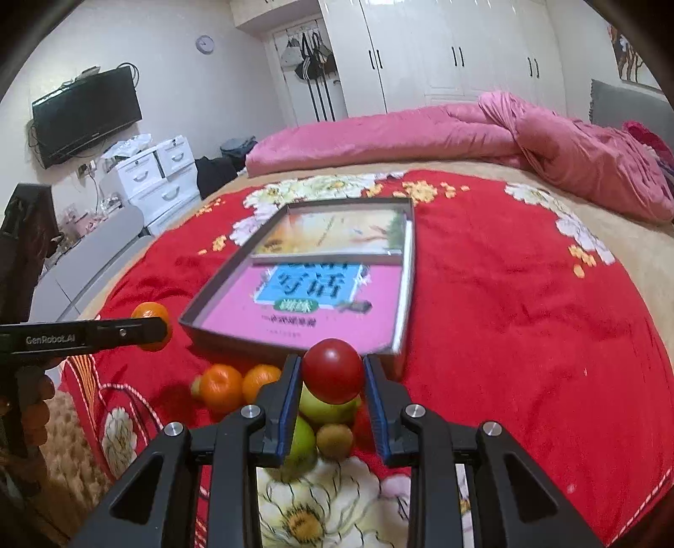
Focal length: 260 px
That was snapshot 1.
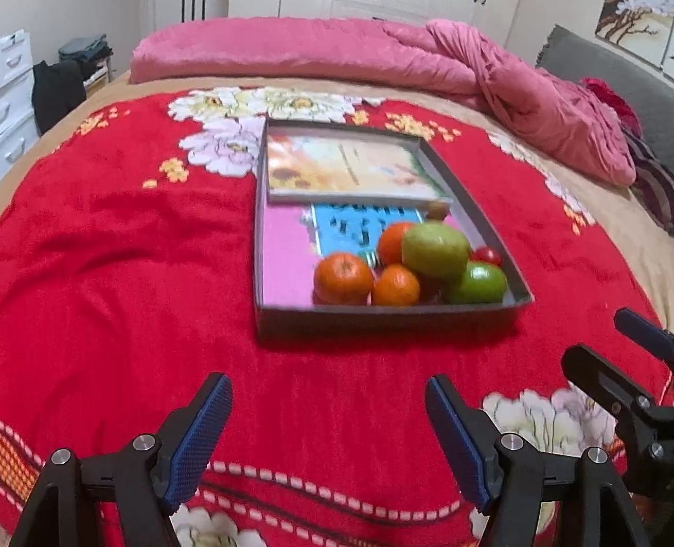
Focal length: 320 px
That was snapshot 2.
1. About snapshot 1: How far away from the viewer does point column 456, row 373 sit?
about 0.177 m
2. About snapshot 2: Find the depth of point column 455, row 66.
about 0.698 m
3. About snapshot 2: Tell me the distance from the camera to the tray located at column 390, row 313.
about 0.202 m
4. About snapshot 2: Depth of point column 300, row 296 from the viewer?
about 0.233 m
